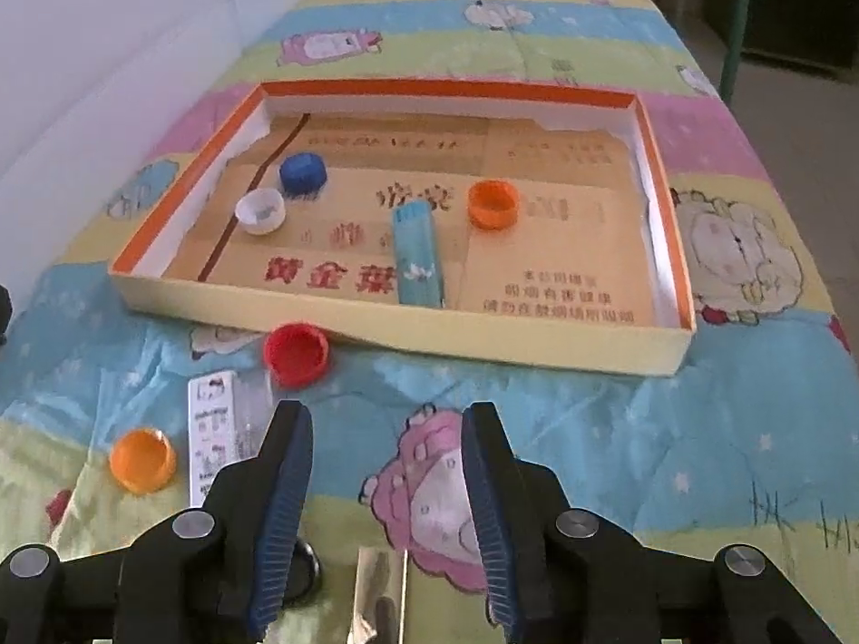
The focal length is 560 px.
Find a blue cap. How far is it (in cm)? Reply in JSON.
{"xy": [304, 173], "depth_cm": 34.9}
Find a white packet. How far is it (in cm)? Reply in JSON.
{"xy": [220, 432], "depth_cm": 23.1}
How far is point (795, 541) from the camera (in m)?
0.168
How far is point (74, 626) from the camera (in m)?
0.060
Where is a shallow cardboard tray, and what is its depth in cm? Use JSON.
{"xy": [402, 318], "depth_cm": 24.6}
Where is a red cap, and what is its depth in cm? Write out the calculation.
Position in the image: (297, 352)
Opposite edges: (262, 356), (330, 356)
Size in pixels = 330 - 262 = 68 px
True size ≈ 3.2 cm
Depth = focal length × true size / size in pixels = 560 × 3.2 / 68 = 26.4 cm
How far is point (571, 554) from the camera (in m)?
0.071
